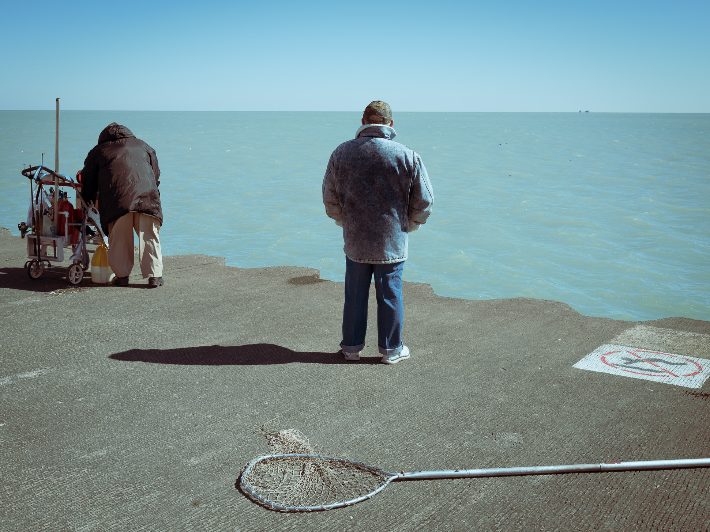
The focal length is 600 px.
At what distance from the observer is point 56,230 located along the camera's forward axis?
7.28 metres

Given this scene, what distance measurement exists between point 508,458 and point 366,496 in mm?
883

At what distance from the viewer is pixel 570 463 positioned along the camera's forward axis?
322 cm

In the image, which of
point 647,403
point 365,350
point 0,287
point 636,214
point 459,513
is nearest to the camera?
point 459,513

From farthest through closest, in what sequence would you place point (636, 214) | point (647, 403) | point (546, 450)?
point (636, 214) > point (647, 403) > point (546, 450)

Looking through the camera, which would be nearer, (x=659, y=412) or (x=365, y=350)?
(x=659, y=412)

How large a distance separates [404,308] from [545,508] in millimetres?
3665

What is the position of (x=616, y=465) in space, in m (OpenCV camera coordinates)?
(1.36, 1.04, 3.12)

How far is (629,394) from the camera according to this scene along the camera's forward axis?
413cm

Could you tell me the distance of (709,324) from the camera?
578cm

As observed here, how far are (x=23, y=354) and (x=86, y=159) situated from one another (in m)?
3.17

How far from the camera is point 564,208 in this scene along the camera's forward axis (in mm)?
31605

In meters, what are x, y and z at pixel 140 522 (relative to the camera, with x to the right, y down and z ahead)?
(-0.96, 1.15, 2.67)

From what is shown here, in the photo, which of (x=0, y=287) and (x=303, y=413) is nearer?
(x=303, y=413)

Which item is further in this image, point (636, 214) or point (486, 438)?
point (636, 214)

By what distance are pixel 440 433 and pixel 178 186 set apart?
129 feet

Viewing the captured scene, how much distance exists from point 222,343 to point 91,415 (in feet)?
5.04

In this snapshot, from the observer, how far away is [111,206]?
690cm

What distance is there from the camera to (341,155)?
14.8ft

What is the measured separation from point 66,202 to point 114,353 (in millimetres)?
3269

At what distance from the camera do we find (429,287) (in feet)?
23.6

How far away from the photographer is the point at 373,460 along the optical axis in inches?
127

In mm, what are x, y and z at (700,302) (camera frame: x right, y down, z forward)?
(9067, 955, 15802)
